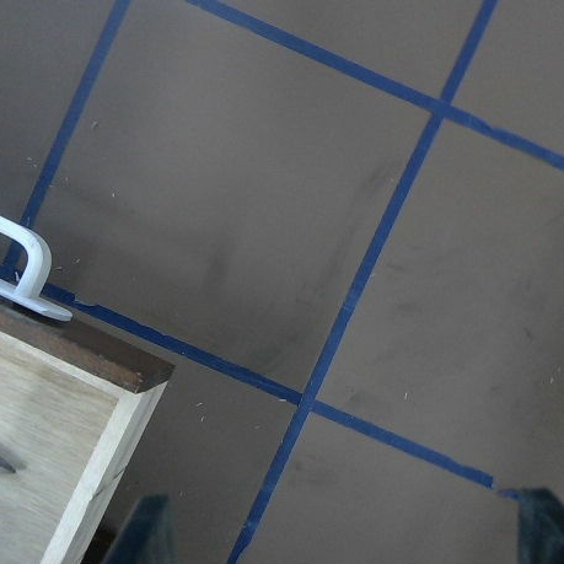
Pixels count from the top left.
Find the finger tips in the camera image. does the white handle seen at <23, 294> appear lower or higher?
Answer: higher
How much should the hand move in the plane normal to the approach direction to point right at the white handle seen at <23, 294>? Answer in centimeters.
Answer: 14.7 centimeters to the left, then 4.7 centimeters up
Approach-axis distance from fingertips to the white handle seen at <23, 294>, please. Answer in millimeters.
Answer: 122 millimeters
